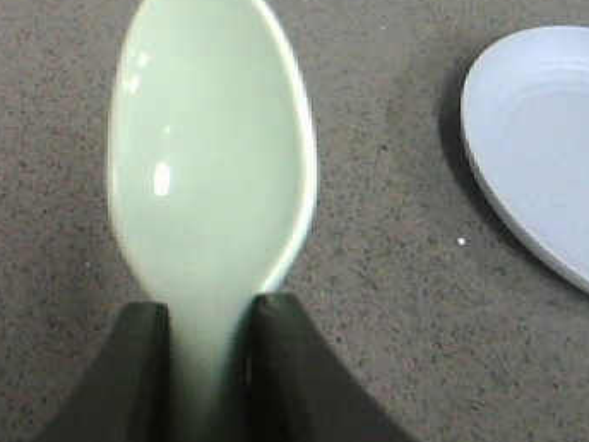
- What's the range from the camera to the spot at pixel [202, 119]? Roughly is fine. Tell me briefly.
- Maybe 126 millimeters.
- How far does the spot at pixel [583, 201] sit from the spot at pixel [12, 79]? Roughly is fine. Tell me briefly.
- 346 millimeters
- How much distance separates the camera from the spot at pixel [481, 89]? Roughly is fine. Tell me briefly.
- Looks like 541 millimeters.
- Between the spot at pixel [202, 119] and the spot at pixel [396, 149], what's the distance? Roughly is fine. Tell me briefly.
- Best guess: 406 millimeters.
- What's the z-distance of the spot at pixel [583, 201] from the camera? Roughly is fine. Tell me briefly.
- The depth is 529 millimeters.
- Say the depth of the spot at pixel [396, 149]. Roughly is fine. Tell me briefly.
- I'd say 524 millimeters.
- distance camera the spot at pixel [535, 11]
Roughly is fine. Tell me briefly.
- The camera is 644 millimeters from the spot at pixel [535, 11].
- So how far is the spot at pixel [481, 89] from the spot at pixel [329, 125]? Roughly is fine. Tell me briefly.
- It comes to 100 millimeters.
